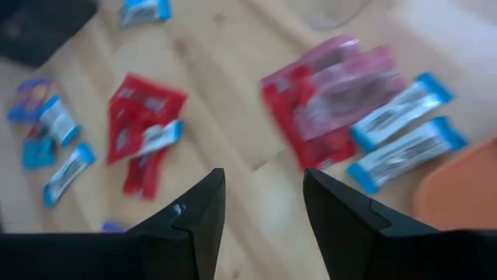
Where should a robot be, right or left of the blue-and-white packet near (427, 94), to pull it away from the side edge of the picture it's nearest?
=> Left.
With x growing to the right, is centre_x minus the blue-and-white packet near (427, 94)'s x greater than zero?
=> No.
Would the blue packet near (433, 140) mostly fit inside a crop of the image's left half?
=> No.
If this photo were mirrored side-to-side, on which side of centre would the blue packet near (433, 140) be: right or left?
=> Left.
